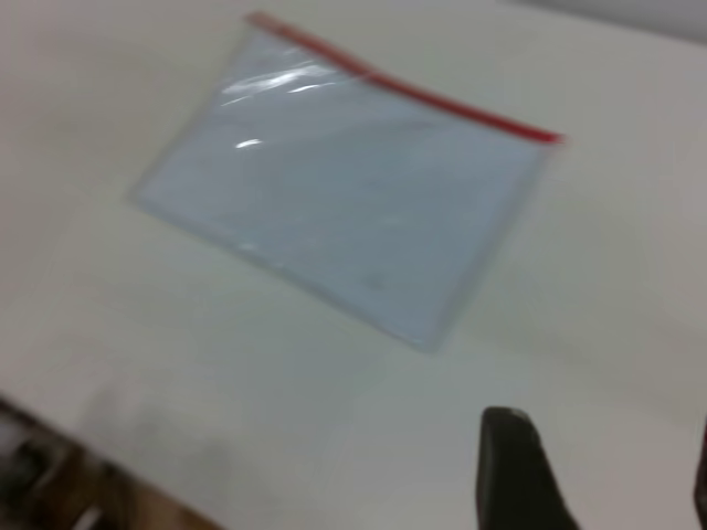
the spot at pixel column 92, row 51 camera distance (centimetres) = 73.0
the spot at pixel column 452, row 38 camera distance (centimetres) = 66.0
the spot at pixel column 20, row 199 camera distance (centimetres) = 64.4
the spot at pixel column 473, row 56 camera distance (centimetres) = 64.4
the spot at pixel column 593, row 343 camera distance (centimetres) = 49.1
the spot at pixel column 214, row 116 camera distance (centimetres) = 65.8
